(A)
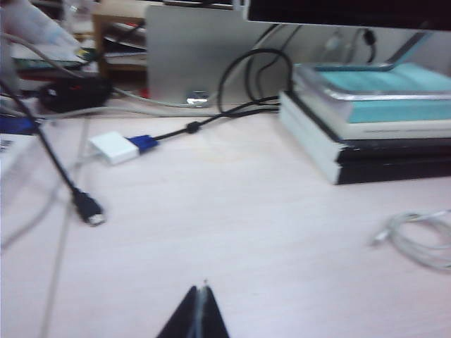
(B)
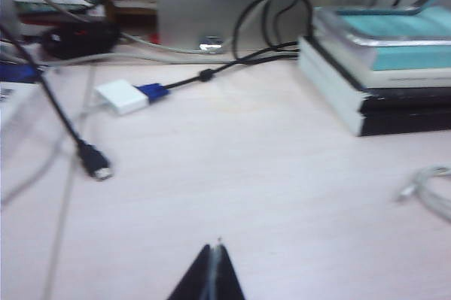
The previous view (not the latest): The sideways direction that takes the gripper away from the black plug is right.
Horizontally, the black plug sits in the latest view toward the left.
